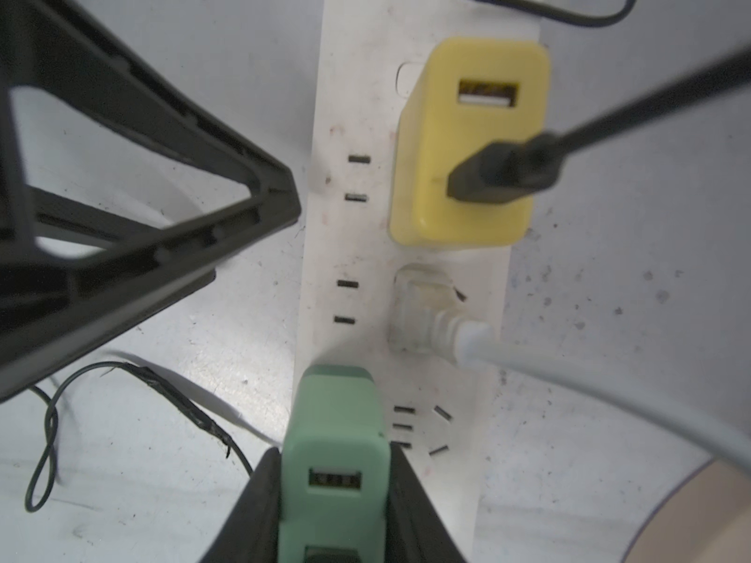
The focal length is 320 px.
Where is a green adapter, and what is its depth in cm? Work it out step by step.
Position in the image: (337, 454)
Endpoints: (281, 463), (389, 467)
Span in pixels = √((389 - 281)² + (467 - 463)²) = 108 px
Physical span ≈ 2.6 cm
Depth = focal length × physical span / span in pixels = 320 × 2.6 / 108 = 7.7 cm
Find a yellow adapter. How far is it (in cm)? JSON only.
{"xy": [478, 98], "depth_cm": 8.3}
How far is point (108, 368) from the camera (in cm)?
15.4
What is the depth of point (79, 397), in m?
0.156
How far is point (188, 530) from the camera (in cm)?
15.7
